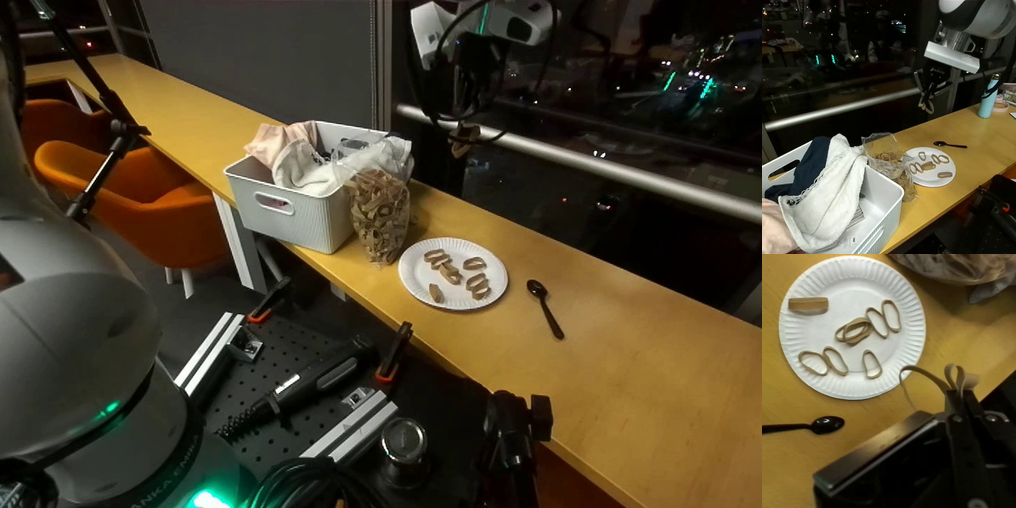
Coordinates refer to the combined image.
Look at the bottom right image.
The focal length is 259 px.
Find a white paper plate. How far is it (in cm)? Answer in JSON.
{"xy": [850, 391], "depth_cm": 44.4}
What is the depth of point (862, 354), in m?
0.43
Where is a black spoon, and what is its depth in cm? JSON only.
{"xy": [827, 425], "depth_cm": 45.3}
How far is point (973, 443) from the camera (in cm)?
10.1
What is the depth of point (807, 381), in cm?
41.9
